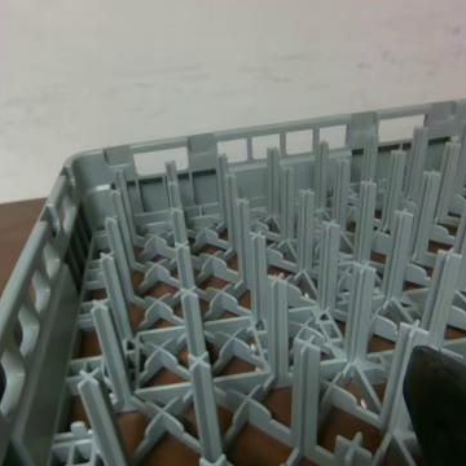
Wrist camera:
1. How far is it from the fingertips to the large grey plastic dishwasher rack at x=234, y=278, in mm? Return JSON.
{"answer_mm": 296}
